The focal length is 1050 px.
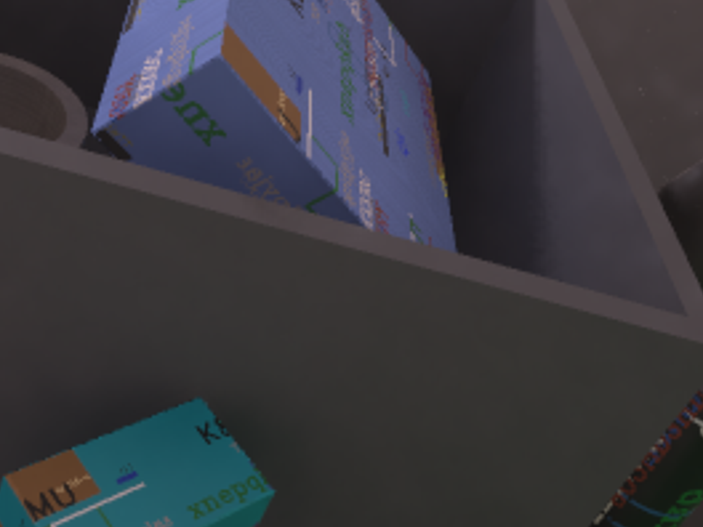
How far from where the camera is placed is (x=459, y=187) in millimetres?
588

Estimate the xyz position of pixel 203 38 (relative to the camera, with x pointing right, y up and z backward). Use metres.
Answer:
(-0.050, 0.076, -0.350)

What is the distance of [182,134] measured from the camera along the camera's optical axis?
0.353m

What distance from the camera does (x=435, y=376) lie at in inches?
13.66

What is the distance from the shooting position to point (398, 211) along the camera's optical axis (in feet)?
1.387

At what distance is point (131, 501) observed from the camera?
0.998ft

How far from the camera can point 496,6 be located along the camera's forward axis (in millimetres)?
576

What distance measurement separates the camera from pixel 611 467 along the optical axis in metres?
0.380

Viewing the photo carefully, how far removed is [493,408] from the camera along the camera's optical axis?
35.8cm
